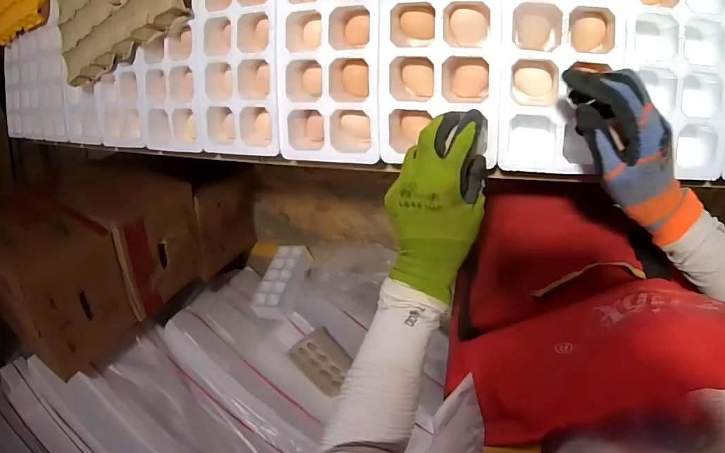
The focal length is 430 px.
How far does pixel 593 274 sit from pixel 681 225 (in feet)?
0.331

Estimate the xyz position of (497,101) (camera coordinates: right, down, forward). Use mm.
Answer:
(132, -122, 393)

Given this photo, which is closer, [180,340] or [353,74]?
[353,74]

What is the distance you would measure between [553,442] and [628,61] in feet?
1.144

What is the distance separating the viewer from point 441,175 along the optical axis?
1.194ft

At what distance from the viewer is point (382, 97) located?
1.421 ft

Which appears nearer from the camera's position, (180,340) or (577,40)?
(577,40)

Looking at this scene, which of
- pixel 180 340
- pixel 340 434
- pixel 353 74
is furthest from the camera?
pixel 180 340

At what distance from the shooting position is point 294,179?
1.560m

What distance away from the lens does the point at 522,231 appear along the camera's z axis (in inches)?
21.13

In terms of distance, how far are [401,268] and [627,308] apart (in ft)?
0.676

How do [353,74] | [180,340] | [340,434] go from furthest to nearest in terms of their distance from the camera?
[180,340] → [353,74] → [340,434]

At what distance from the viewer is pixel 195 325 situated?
4.823 feet

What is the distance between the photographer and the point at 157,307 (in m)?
1.239

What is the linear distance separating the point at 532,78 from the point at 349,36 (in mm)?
212

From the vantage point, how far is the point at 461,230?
37.2 centimetres

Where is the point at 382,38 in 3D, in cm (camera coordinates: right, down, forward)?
(1.5, -19.3, 41.2)

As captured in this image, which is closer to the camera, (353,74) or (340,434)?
(340,434)

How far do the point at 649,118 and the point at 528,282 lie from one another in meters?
0.215

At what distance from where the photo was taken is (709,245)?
10.60 inches

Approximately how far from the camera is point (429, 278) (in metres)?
0.381

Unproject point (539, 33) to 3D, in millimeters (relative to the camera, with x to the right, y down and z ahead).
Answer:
(183, -203, 393)

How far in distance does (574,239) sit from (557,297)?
0.125 meters
